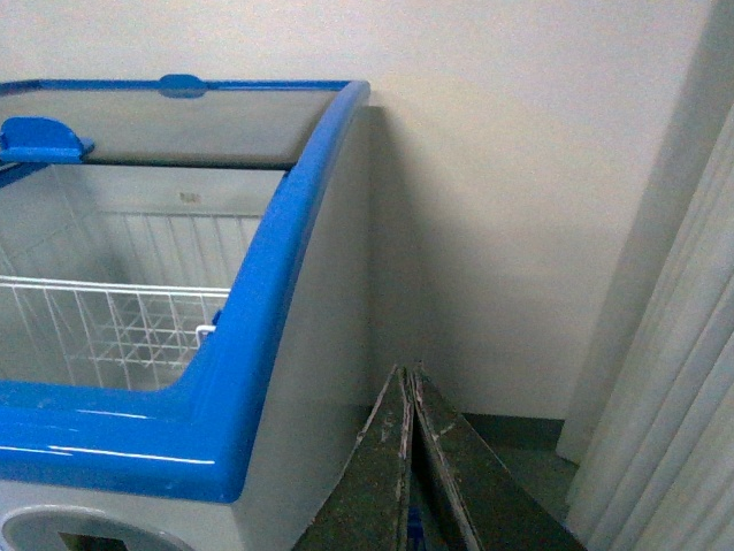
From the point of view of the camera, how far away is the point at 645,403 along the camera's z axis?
0.59m

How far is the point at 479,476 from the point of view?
67 millimetres

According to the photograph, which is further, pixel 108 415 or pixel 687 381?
pixel 687 381

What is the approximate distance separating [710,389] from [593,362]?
1.152ft

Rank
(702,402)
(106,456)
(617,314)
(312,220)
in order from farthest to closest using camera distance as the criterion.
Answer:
(617,314) > (702,402) > (312,220) > (106,456)

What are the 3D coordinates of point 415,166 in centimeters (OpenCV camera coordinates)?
(7.4, -16.6, 69.9)

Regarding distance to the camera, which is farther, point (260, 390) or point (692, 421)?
point (692, 421)

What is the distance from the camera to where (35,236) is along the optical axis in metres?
0.65

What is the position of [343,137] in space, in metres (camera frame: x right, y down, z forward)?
(-0.024, -0.139, 0.462)

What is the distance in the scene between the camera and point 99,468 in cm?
20.6

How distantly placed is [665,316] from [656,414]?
0.13m

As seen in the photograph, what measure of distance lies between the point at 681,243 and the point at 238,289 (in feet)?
1.76

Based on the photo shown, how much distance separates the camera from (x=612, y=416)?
678mm

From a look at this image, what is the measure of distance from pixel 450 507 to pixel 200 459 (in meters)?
0.17

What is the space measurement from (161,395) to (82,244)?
62.5 centimetres

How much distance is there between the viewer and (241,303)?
0.866 ft

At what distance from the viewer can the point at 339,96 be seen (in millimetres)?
567

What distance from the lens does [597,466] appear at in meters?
0.71

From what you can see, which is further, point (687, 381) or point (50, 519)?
point (687, 381)

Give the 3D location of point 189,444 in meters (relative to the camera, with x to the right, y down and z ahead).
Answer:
(-0.080, 0.077, 0.205)

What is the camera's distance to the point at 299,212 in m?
0.34

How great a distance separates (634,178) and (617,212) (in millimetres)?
55

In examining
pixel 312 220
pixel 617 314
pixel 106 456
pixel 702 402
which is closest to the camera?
pixel 106 456
